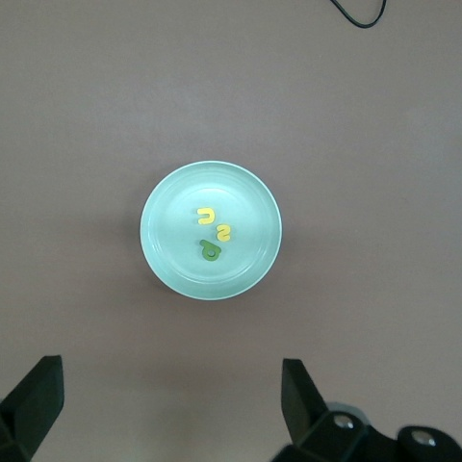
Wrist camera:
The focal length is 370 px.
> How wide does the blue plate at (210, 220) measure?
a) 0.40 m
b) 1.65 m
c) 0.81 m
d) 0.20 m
d) 0.20 m
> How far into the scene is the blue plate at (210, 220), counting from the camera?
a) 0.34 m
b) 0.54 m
b) 0.54 m
